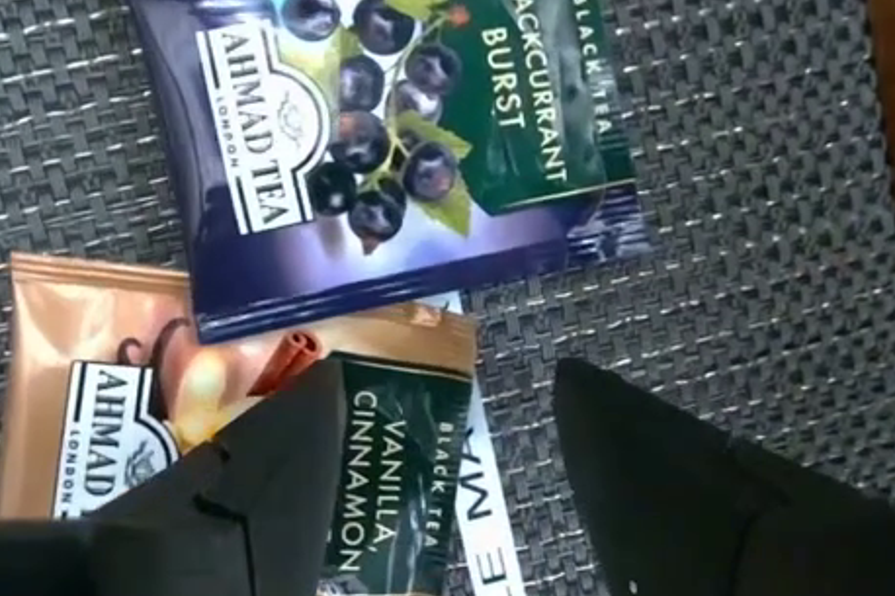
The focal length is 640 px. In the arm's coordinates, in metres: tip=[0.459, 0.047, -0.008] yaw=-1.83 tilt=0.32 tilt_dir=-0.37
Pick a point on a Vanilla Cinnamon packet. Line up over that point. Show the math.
Vanilla Cinnamon packet: pixel (387, 473)
Going straight down, the gripper lands at: (459, 383)
Error right in the picture ~ -0.013 m
Error up in the picture ~ -0.014 m
Picture right, in the arm's axes = (cos(yaw), sin(yaw)) = (cos(-1.83), sin(-1.83)) = (-0.256, -0.967)
Picture up, in the arm's axes = (-sin(yaw), cos(yaw)) = (0.967, -0.256)
Move = error right * picture right + error up * picture up = -0.013 * (-0.256, -0.967) + (-0.014) * (0.967, -0.256) = (-0.010, 0.016) m
New position = tip + move = (0.459, 0.047) + (-0.010, 0.016) = (0.449, 0.063) m
Distance to move = sqrt((-0.010)**2 + 0.016**2) = 0.019 m
Lined up before the move (within 0.02 m)? 0.019 < 0.02, so yes
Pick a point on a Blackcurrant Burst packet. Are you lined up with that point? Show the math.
Blackcurrant Burst packet: pixel (387, 126)
Going straight down, the gripper lands at: (459, 383)
Error right in the picture ~ -0.013 m
Error up in the picture ~ 0.041 m
Picture right, in the arm's axes = (cos(yaw), sin(yaw)) = (cos(-1.83), sin(-1.83)) = (-0.256, -0.967)
Picture up, in the arm's axes = (-sin(yaw), cos(yaw)) = (0.967, -0.256)
Move = error right * picture right + error up * picture up = -0.013 * (-0.256, -0.967) + 0.041 * (0.967, -0.256) = (0.043, 0.002) m
New position = tip + move = (0.459, 0.047) + (0.043, 0.002) = (0.502, 0.049) m
Distance to move = sqrt(0.043**2 + 0.002**2) = 0.043 m
Lined up (within 0.02 m)? 0.043 >= 0.02, so no
